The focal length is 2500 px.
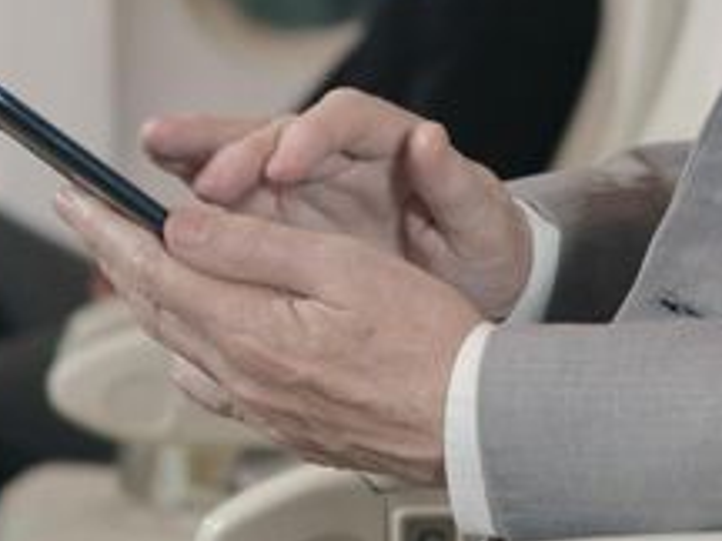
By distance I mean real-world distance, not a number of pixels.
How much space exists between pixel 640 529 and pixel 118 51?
10.6ft

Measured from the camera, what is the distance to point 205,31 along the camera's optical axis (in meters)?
4.14

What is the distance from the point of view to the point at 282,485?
1314mm

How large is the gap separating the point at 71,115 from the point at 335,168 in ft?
9.39

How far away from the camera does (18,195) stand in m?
4.08

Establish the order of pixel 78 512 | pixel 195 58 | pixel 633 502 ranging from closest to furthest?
pixel 633 502 < pixel 78 512 < pixel 195 58

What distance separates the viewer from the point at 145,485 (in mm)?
2632

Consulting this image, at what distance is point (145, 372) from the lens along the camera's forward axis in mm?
2348

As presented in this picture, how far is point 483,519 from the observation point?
0.97 metres

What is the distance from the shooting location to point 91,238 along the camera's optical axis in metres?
1.05

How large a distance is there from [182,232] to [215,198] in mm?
100

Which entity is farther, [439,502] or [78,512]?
[78,512]

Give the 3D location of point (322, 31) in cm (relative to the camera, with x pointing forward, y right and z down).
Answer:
(418, -6, -40)

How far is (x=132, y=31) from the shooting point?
4.11 meters

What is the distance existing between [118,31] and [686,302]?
3.08m

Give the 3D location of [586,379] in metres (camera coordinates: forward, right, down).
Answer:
(0.95, 0.09, 0.04)

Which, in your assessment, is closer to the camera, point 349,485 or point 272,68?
point 349,485

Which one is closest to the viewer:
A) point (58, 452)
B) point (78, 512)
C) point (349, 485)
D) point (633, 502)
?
point (633, 502)

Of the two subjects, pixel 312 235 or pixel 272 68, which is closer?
pixel 312 235

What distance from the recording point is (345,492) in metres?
1.31

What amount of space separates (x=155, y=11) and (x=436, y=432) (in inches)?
126

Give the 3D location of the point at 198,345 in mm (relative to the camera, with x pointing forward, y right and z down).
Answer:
(1069, -68, 32)

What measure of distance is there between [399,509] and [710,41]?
1.06 metres
